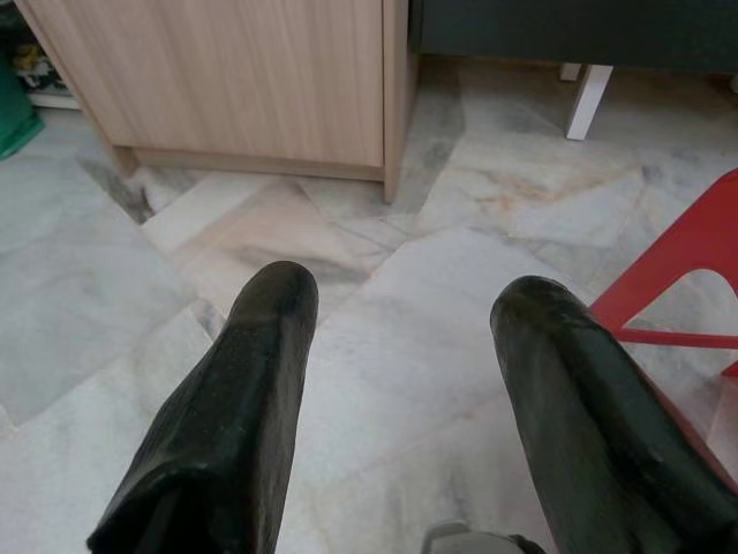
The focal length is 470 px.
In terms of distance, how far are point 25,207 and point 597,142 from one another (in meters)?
1.184

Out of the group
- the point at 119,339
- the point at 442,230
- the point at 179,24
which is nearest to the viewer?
the point at 179,24

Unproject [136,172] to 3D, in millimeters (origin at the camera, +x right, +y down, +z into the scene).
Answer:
(-495, -223, 957)

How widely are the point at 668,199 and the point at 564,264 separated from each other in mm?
286

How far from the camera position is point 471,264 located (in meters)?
0.814

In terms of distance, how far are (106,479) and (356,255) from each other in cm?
49.6

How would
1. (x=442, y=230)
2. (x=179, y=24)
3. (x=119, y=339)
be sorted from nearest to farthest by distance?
(x=179, y=24)
(x=119, y=339)
(x=442, y=230)

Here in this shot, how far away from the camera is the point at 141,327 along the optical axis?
751mm

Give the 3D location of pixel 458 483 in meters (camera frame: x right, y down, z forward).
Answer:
(0.107, 0.263, 0.604)

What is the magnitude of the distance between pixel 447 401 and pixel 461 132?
2.029 ft

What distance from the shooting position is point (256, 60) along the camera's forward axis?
2.283ft

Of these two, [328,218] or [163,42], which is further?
[328,218]

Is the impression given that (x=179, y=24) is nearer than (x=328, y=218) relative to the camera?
Yes

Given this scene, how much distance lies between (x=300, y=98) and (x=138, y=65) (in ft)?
0.862

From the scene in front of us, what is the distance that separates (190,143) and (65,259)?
12.16 inches

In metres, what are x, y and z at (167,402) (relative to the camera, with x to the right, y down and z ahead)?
(-0.029, 0.017, 0.064)

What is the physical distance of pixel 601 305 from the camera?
0.509 metres

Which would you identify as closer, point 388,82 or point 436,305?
point 388,82

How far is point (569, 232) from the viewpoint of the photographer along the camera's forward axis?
854 millimetres

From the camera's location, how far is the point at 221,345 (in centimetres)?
6.9

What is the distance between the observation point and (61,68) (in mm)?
763

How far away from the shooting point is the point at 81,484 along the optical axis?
24.18 inches

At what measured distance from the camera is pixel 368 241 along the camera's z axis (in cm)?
84.5
